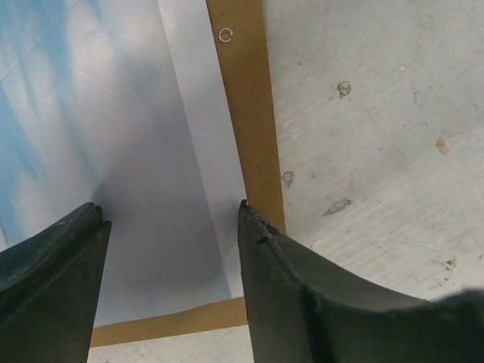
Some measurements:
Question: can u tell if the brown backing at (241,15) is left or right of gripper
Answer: right

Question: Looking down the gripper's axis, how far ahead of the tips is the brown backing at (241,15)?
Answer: 1.5 inches

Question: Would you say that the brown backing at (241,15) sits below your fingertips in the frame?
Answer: no

